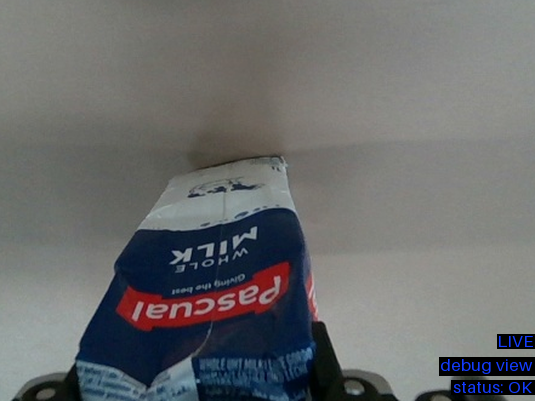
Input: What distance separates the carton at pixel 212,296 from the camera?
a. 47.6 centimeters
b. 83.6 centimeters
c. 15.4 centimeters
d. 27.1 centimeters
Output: c
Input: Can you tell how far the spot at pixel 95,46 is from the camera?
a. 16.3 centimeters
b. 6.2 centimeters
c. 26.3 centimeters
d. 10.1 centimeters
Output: c
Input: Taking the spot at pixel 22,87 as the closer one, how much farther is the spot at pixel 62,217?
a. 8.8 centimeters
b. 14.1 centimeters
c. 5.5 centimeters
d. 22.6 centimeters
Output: c
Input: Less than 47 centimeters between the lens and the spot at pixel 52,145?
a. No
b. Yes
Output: b
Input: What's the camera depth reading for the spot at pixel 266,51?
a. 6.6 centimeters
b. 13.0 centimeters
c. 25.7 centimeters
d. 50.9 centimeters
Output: c
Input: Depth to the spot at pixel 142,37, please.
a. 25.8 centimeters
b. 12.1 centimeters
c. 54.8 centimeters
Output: a
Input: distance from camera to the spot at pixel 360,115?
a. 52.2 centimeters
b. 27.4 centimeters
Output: b
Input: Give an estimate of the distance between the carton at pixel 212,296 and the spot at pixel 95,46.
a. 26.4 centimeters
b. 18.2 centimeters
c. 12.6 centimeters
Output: b
